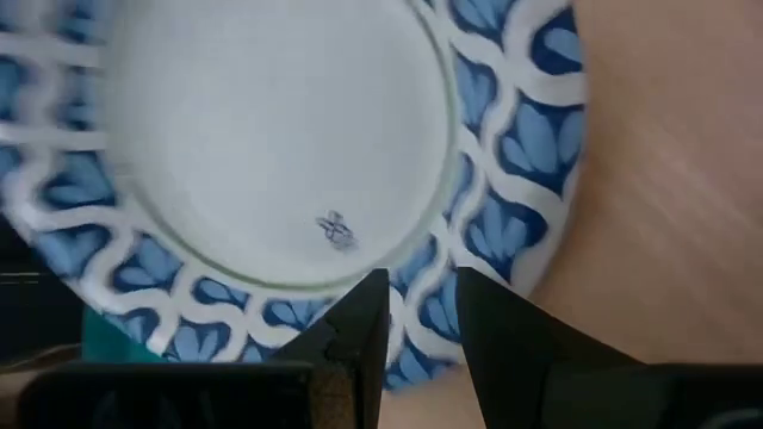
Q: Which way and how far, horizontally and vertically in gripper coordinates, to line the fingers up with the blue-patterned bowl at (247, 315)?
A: 0.067 metres left and 0.039 metres down
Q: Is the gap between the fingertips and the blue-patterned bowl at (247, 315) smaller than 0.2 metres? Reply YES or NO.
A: YES
